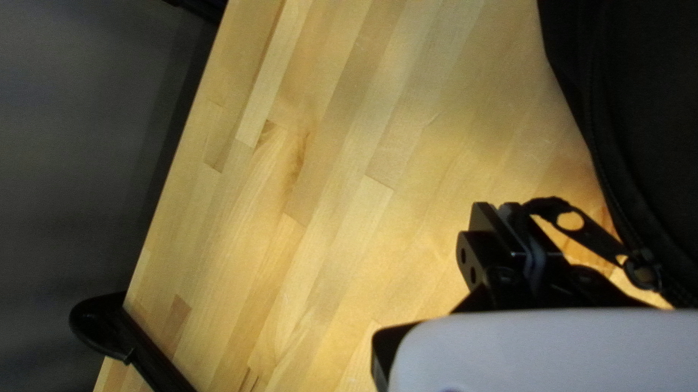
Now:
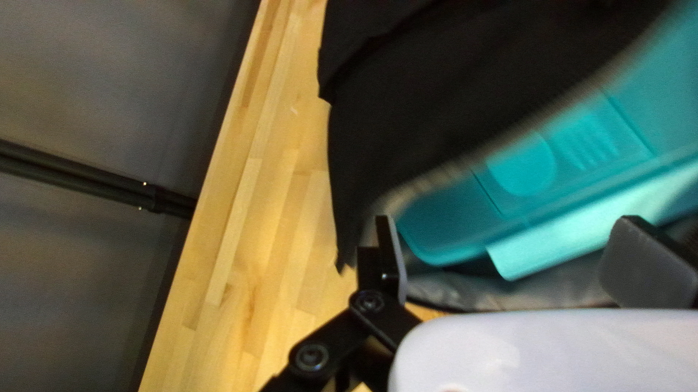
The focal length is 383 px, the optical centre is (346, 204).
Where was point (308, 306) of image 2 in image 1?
[384, 175]
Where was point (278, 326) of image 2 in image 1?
[335, 192]
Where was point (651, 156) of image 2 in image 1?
out of view
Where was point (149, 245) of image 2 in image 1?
[161, 48]
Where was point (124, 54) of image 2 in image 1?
out of view
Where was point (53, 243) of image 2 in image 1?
[30, 19]
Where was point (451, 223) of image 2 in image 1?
out of view
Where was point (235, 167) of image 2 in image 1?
out of view
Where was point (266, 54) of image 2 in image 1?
out of view
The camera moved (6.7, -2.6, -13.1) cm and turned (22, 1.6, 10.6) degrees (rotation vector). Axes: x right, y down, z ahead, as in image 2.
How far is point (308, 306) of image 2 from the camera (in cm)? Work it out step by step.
Match in image 1: (384, 175)
Lens distortion: small
Corrected for the turn = (384, 175) rotated by (-22, -1.6, -10.6) degrees = (382, 319)
Shift in x = 382 - 308 = 74 px
Pixels from centre = 382 - 346 = 36 px
Depth = (focal length · move right - pixels from centre · move ahead) / shift = (383 · 6.7 - 36 · (-13.1)) / 74 = (2566.1 - (-471.6)) / 74 = 3037.7 / 74 = 41.0 cm
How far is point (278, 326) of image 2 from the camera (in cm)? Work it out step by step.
Match in image 1: (335, 192)
Lens distortion: small
Corrected for the turn = (335, 192) rotated by (-22, -1.6, -10.6) degrees = (335, 348)
Shift in x = 335 - 278 = 57 px
Pixels from centre = 335 - 346 = -11 px
Depth = (focal length · move right - pixels from centre · move ahead) / shift = (383 · 6.7 - (-11) · (-13.1)) / 57 = (2566.1 - 144.1) / 57 = 2422 / 57 = 42.5 cm
